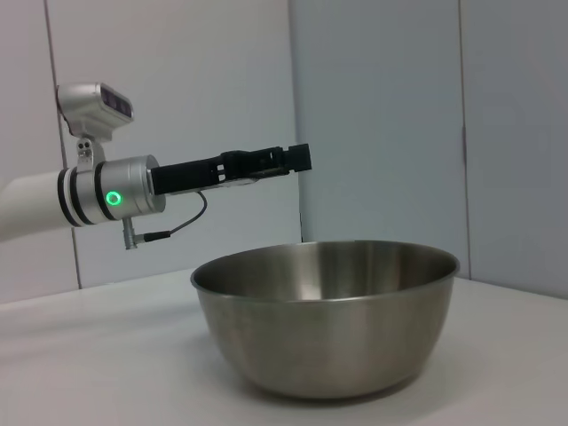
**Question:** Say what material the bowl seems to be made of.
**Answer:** Brushed metal, likely stainless steel

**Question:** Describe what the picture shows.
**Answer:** A white and silver robot arm with a black gripper and a mounted camera reaches in from the left near a silver bowl on a white table, with pale panels behind.

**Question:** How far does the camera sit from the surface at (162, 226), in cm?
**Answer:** 87.7

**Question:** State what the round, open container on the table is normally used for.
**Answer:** Mixing or holding food

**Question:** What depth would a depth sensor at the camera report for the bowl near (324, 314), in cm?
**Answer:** 34.9

